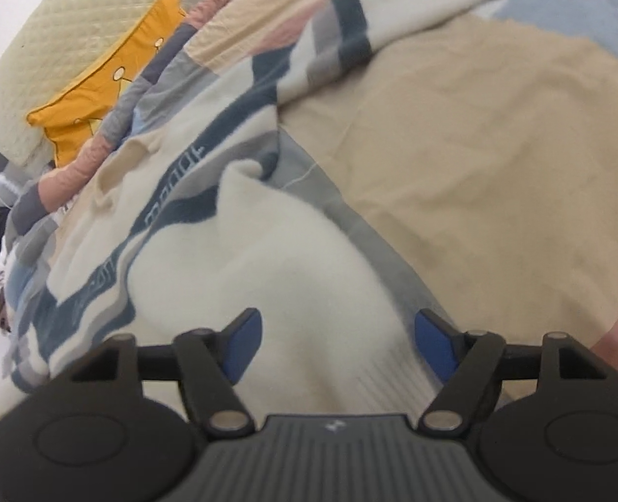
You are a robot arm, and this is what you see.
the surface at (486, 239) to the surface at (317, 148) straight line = 18 cm
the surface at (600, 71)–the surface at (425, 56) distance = 17 cm
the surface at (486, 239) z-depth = 19 cm
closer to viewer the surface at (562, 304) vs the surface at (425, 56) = the surface at (562, 304)
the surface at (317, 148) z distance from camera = 32 cm
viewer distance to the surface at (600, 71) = 18 cm
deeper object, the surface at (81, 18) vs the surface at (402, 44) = the surface at (81, 18)
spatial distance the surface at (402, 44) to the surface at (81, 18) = 119 cm
